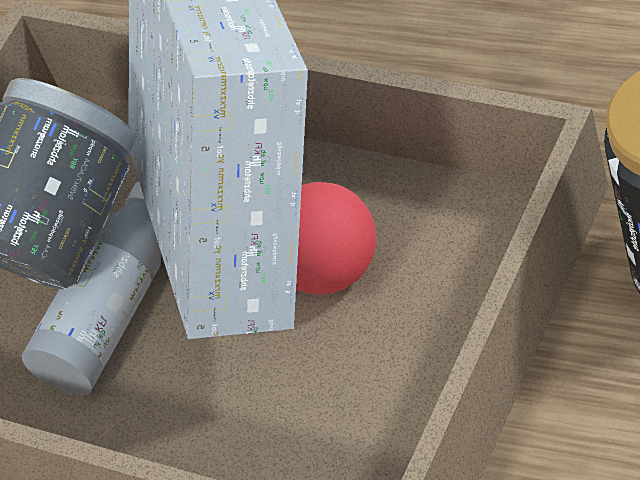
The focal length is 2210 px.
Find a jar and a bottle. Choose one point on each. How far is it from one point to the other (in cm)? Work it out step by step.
Jar: at (56, 180), depth ≈ 126.6 cm
Bottle: at (97, 302), depth ≈ 131.2 cm
Gap in the image plane ≈ 7.4 cm
Depth gap = 131.2 - 126.6 = 4.6 cm
Total distance = sqrt(gap in the image plane^2 + depth gap^2) = sqrt(7.4^2 + 4.6^2) = 8.7 cm
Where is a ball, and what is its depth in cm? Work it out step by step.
Position in the image: (332, 238)
Edge pixels: (334, 291), (340, 186)
Size in pixels = sqrt((340 - 334)^2 + (291 - 186)^2) = 105 px
Actual size ≈ 6.2 cm
Depth = focal length * actual size / size in pixels = 2210 * 6.2 / 105 = 130.5 cm
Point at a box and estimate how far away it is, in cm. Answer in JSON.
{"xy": [220, 156], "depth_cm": 116.7}
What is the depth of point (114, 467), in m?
1.20
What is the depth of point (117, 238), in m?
1.33
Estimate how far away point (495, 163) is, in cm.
134.1
